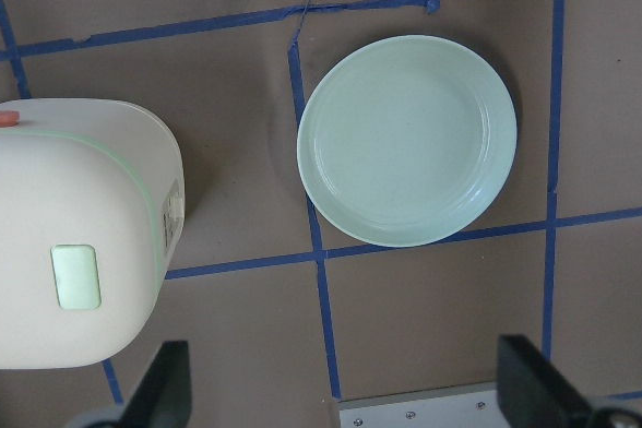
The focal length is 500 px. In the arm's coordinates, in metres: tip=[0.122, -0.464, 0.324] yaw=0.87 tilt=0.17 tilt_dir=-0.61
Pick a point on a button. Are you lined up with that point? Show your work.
Button: at (75, 272)
Where the gripper would land: (310, 141)
Offset right in the picture ~ -0.149 m
Offset up in the picture ~ -0.042 m
Picture right, in the arm's axes = (cos(yaw), sin(yaw)) = (cos(0.87), sin(0.87)) = (0.645, 0.764)
Picture up, in the arm's axes = (-sin(yaw), cos(yaw)) = (-0.764, 0.645)
Move = offset right * picture right + offset up * picture up = -0.149 * (0.645, 0.764) + (-0.042) * (-0.764, 0.645) = (-0.064, -0.141) m
Goal = tip + move = (0.122, -0.464) + (-0.064, -0.141) = (0.058, -0.605) m
Length of the move = sqrt((-0.064)**2 + (-0.141)**2) = 0.155 m
Lined up (within 0.02 m)? 0.155 >= 0.02, so no
